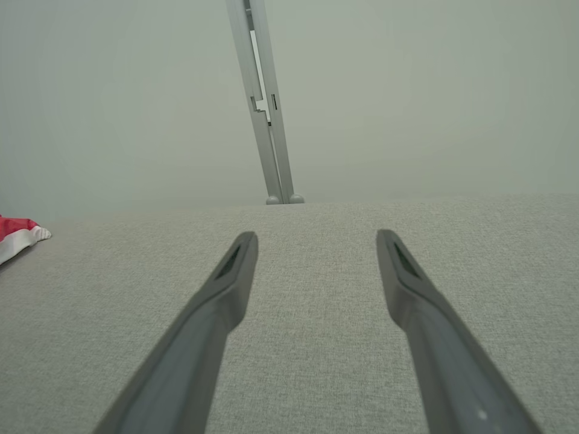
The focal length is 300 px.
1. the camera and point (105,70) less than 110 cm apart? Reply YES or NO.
YES.
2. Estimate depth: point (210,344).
About 7.1 cm.
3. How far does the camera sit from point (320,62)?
About 64.8 cm.
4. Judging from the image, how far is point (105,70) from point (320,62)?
About 52.7 cm.
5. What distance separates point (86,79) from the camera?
About 76.1 cm.
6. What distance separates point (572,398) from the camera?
About 16.8 cm.
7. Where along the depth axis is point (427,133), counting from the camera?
About 67.4 cm.
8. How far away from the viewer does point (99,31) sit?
About 69.9 cm.
